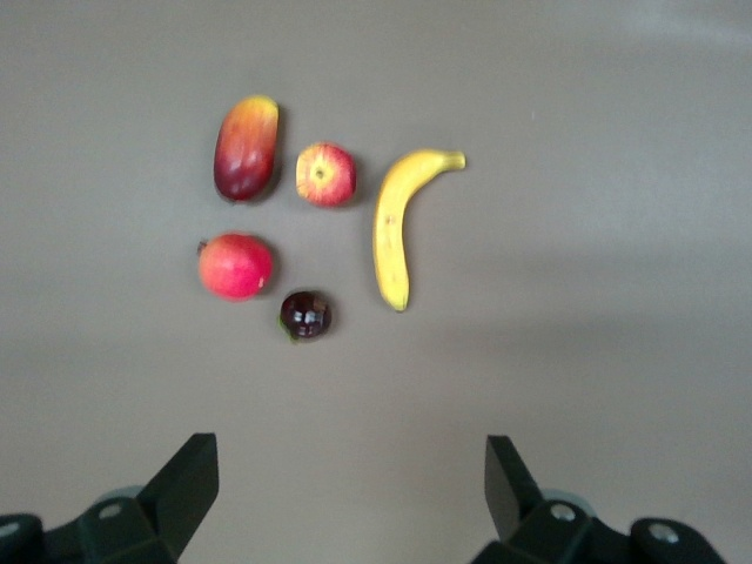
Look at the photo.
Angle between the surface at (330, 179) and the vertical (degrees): 86
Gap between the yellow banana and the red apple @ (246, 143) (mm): 123
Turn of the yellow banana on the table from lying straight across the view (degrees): 68
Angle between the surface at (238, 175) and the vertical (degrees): 67
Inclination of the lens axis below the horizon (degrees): 83
